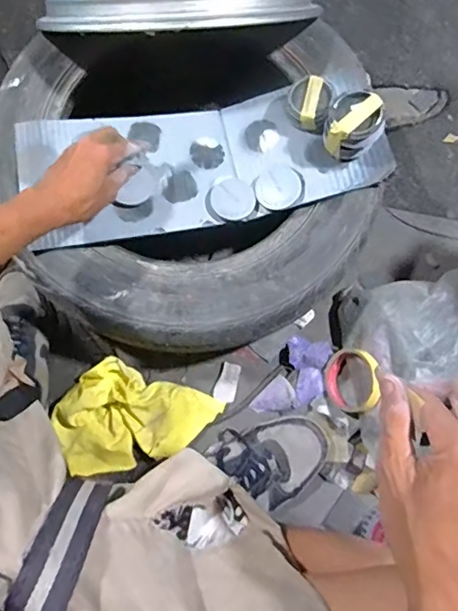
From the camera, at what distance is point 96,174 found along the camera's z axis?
0.517 m

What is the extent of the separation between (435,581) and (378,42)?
84.4 centimetres

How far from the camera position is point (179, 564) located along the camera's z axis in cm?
43.9

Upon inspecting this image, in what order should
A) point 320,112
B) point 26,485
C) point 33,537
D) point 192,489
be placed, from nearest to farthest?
point 33,537
point 26,485
point 192,489
point 320,112

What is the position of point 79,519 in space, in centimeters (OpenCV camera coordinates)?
(-11.6, 16.3, 39.6)

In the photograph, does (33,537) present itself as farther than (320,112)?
No

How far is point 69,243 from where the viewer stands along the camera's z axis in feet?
1.989

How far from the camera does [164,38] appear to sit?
0.677 m

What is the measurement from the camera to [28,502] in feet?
1.278

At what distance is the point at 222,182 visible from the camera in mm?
643

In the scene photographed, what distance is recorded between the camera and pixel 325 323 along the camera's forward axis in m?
0.777

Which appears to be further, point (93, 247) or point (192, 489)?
point (93, 247)

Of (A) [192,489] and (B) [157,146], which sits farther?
(B) [157,146]

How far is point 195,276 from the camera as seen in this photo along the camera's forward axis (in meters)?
0.625

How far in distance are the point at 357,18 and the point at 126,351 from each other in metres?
0.714

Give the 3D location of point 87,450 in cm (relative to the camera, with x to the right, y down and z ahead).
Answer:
(-19.7, 19.9, 70.8)

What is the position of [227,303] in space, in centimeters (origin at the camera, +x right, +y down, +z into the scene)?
(-0.2, -0.4, 60.6)

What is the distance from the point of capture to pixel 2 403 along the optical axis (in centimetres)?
45.2

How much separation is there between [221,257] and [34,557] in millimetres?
396

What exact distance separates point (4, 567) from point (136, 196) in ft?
1.394

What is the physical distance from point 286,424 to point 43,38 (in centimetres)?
63.6

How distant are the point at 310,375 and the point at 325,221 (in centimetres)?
24.9

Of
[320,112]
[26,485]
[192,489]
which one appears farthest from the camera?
[320,112]
